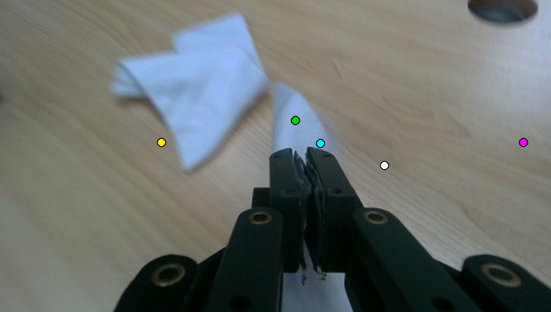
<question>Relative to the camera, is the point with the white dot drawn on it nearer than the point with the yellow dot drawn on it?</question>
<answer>yes</answer>
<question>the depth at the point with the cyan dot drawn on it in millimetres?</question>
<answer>around 195 mm</answer>
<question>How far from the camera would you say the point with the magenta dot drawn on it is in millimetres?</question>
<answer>around 178 mm</answer>
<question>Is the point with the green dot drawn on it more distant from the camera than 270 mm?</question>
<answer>no</answer>
